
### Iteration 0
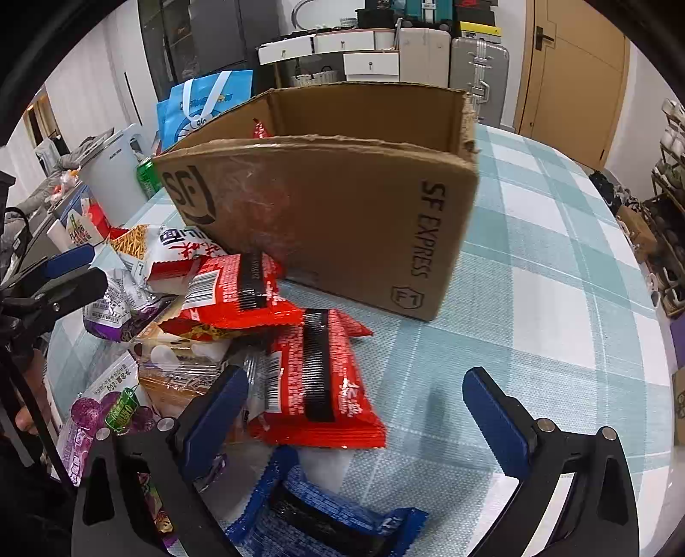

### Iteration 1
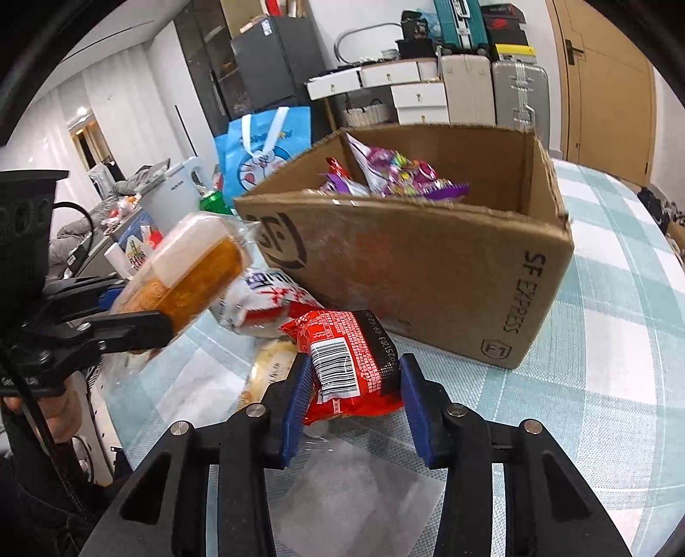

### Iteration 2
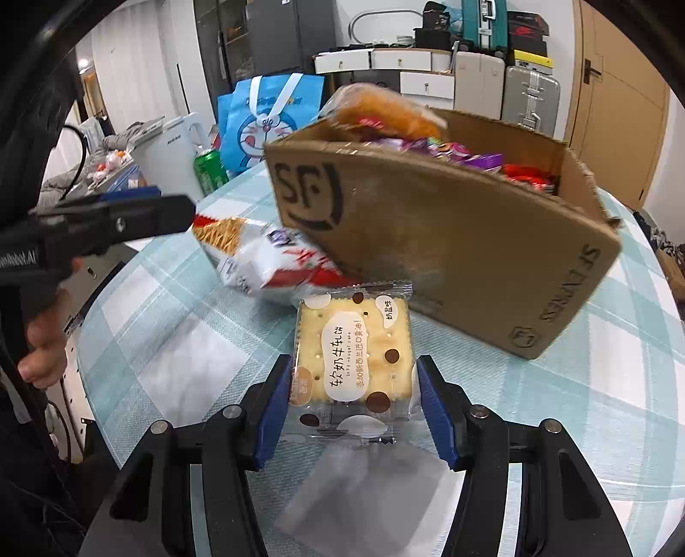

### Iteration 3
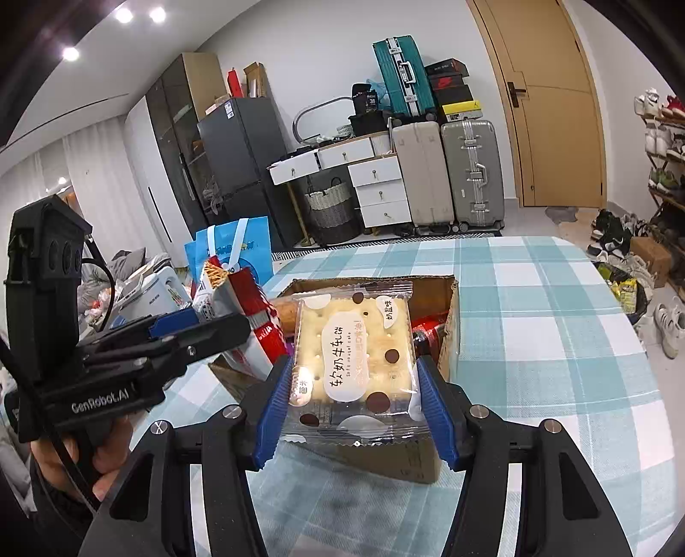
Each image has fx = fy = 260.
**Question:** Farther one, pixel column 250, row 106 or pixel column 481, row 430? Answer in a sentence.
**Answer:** Pixel column 250, row 106 is farther.

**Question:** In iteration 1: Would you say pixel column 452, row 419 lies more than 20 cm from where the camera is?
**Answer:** no

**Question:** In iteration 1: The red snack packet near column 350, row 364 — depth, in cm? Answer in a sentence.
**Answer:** It's 11.9 cm away.

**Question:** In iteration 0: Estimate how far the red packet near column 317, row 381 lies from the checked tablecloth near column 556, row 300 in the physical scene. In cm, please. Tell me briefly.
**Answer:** Roughly 19.6 cm in a straight line.

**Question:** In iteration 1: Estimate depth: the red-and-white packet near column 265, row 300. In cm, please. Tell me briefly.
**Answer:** Roughly 16.0 cm from the viewpoint.

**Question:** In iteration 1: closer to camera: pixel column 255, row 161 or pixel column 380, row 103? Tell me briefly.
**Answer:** Going with pixel column 255, row 161.

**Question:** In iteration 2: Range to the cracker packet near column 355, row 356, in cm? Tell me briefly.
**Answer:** Somewhere near 11.6 cm.

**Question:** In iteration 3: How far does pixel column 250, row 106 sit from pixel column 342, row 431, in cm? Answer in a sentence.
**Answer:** I'd say 279.6 cm.

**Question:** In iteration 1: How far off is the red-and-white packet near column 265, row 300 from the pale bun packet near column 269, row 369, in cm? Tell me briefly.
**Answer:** ~4.3 cm

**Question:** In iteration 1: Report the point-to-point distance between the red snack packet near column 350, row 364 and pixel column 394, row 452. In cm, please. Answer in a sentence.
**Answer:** It's about 6.7 cm.

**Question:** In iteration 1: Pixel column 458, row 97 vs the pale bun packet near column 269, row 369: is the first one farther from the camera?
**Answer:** yes

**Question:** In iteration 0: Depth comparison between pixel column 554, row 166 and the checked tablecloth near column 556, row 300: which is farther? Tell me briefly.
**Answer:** pixel column 554, row 166

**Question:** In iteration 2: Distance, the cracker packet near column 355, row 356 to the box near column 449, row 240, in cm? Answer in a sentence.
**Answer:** The distance is about 7.3 cm.

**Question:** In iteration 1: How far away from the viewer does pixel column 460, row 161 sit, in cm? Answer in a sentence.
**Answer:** It's about 21.7 cm away.

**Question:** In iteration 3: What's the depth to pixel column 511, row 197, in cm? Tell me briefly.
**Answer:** 198.9 cm, roughly.

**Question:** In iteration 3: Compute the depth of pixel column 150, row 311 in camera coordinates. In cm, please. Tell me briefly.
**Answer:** Looks like 55.2 cm.

